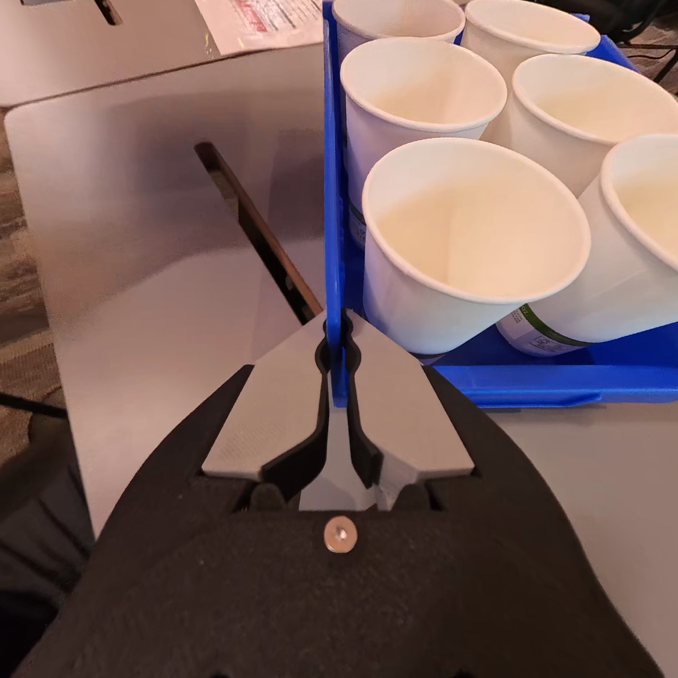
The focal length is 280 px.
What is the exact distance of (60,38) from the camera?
1.255 ft

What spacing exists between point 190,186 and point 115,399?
0.672 feet

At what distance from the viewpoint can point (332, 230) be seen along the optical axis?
124mm

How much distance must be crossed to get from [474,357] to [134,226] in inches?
11.80

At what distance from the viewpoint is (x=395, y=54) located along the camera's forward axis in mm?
163

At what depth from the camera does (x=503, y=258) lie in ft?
0.443

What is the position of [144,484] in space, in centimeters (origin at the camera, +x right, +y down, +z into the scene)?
(-4.1, 3.1, 6.1)

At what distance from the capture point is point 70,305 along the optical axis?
0.214 meters

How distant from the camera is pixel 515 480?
62mm

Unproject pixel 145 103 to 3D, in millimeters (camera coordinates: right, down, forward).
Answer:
(-222, -270, 327)

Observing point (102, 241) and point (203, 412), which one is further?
point (102, 241)

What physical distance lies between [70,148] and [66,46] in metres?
0.225

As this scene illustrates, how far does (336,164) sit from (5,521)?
0.454 m

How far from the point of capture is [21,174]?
271 mm

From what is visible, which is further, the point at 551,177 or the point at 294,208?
the point at 294,208

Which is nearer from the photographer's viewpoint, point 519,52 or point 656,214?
point 656,214

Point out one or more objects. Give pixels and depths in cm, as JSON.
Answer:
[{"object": "cups", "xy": [473, 227], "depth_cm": 14.3}]

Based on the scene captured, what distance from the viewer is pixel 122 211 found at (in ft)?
0.840
